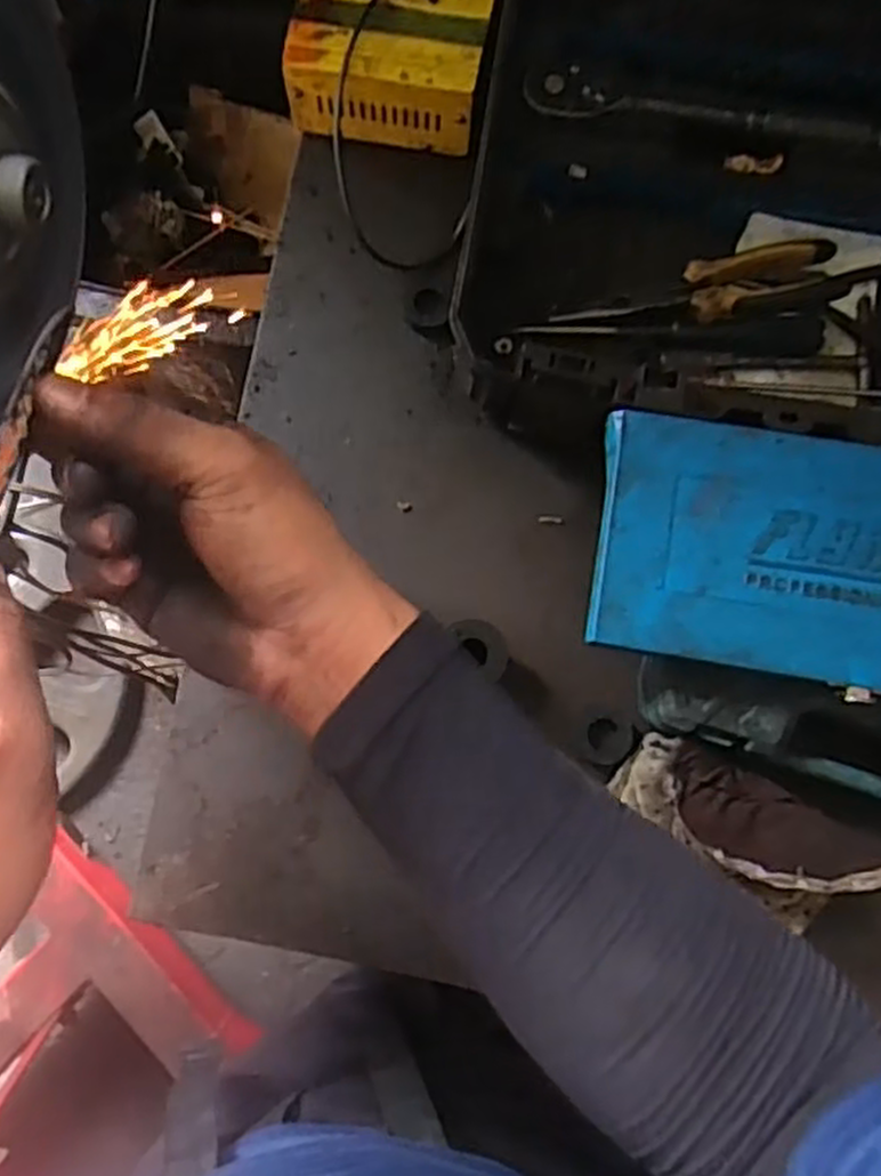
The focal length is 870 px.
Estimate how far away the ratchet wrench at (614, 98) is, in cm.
60.8
